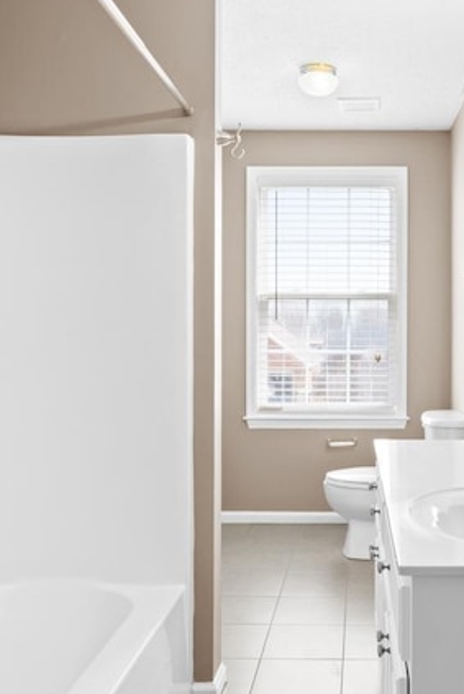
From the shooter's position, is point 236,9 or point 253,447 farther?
point 253,447

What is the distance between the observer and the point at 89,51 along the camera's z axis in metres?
2.85

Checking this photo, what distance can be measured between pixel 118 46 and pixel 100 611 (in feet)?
5.69

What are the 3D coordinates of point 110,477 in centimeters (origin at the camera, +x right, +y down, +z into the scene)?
(-36, 39, 271)

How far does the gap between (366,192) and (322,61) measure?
55.1 inches

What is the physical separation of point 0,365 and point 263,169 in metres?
2.96

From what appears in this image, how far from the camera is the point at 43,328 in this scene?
2.74 metres

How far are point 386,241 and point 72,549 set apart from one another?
126 inches

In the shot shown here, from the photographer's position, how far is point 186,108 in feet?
9.09

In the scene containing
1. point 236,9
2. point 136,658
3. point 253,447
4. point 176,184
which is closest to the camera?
point 136,658

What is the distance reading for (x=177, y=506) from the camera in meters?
2.71

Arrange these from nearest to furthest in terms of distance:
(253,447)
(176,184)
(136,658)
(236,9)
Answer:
(136,658)
(176,184)
(236,9)
(253,447)

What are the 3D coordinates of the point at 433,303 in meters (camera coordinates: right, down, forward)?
(1.23, -0.26, 5.23)

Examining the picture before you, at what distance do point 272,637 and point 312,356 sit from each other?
2.24 m

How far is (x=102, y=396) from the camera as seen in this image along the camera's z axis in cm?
271

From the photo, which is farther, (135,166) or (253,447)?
(253,447)

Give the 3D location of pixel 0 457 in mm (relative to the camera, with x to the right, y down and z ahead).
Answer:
(-682, 332, 2742)

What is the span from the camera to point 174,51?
2.87 metres

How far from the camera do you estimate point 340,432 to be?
5.30 meters

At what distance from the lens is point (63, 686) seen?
251 centimetres

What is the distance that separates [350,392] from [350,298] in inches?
22.6

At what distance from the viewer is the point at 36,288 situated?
275 centimetres
